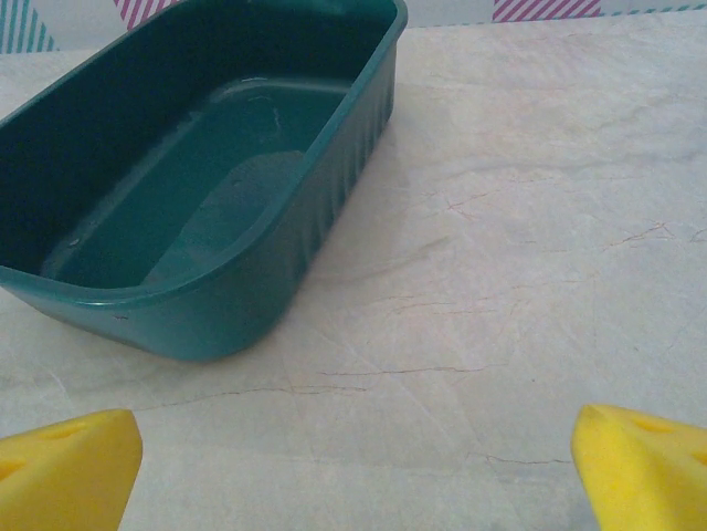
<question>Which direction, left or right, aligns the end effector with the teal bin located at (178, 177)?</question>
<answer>Left.</answer>
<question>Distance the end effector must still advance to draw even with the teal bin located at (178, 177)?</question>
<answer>Something like 19.4 centimeters.</answer>
